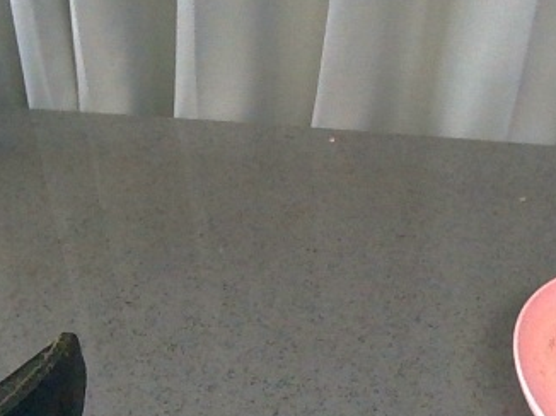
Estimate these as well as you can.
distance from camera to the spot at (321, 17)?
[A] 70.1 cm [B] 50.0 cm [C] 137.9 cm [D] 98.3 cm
A
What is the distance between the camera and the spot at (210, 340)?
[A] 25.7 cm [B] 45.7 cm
B
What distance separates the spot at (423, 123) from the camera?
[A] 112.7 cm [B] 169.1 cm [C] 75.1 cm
C
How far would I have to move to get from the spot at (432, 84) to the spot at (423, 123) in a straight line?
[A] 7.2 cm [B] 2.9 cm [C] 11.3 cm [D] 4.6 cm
D
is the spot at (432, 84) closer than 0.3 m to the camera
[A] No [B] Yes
A
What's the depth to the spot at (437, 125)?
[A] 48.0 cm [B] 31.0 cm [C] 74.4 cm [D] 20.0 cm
C
